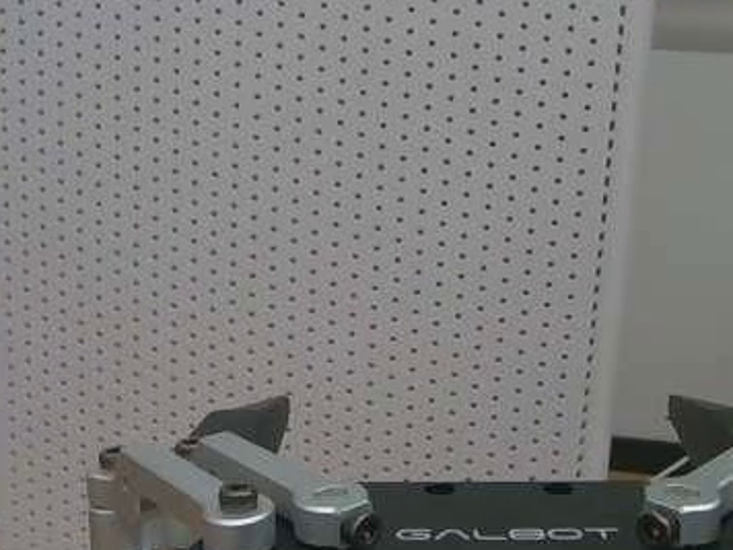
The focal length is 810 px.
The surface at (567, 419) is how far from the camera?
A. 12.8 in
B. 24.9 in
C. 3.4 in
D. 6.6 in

B.

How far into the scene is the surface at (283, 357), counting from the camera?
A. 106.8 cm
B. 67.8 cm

B.

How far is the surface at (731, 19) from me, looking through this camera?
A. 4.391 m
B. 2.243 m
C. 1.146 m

C.

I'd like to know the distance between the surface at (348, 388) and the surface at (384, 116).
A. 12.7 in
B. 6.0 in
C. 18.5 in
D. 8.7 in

D.

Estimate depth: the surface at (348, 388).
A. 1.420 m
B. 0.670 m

B.

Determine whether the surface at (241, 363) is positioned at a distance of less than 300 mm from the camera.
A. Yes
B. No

B.

